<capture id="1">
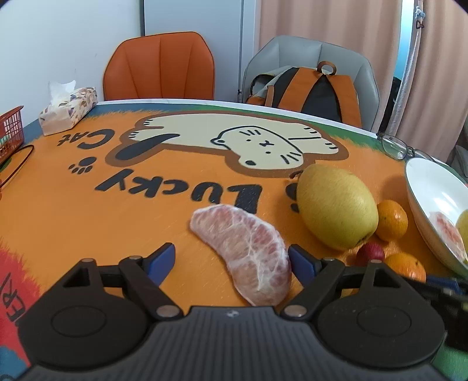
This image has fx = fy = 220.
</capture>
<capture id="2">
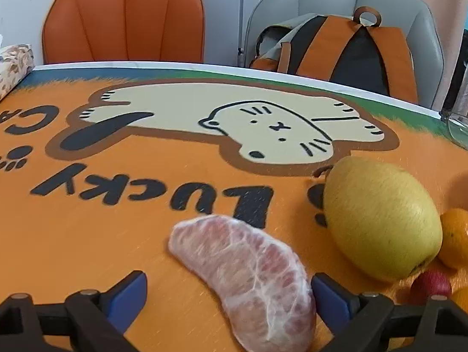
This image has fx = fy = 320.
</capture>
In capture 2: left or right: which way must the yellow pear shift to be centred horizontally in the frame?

Left.

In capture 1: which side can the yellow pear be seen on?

Right.

